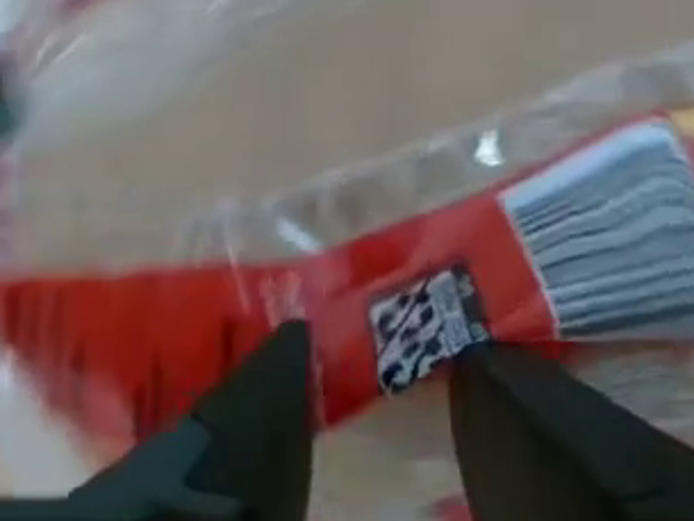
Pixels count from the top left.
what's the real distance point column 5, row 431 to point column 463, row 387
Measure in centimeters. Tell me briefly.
roughly 15.5 centimetres

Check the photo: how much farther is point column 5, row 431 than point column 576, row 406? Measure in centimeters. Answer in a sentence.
Depth difference is 12.2 centimetres.

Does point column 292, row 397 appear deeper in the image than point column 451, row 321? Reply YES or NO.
NO

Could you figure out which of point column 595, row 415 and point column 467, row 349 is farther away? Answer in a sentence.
Point column 467, row 349, it's more distant.

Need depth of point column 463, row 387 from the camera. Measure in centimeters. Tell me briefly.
Looks like 9.5 centimetres.

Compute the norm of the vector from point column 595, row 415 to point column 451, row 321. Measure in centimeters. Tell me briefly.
Roughly 3.3 centimetres.

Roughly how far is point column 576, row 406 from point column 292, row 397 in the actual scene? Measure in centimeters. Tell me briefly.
About 3.0 centimetres apart.

